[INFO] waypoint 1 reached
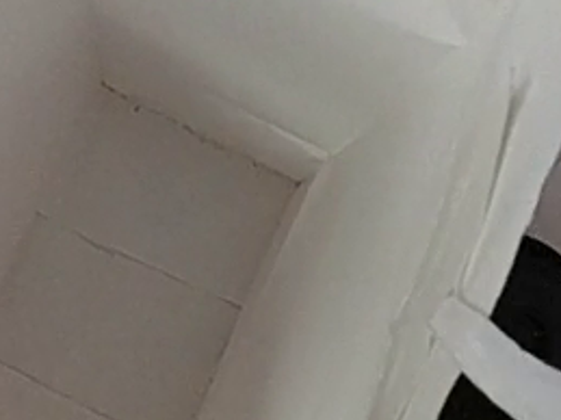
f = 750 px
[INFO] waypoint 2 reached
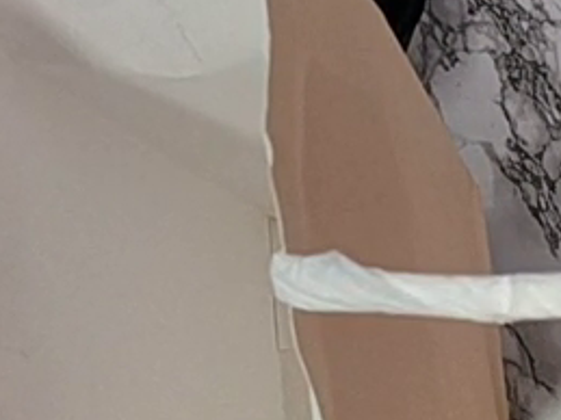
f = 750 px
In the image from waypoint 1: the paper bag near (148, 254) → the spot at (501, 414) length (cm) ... 16.9
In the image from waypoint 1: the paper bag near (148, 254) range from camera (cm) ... 33.3
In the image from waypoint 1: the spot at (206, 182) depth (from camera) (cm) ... 33.5
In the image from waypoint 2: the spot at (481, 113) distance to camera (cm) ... 40.8
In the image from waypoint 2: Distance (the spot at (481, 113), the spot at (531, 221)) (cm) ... 6.8
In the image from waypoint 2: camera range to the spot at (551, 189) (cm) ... 39.5
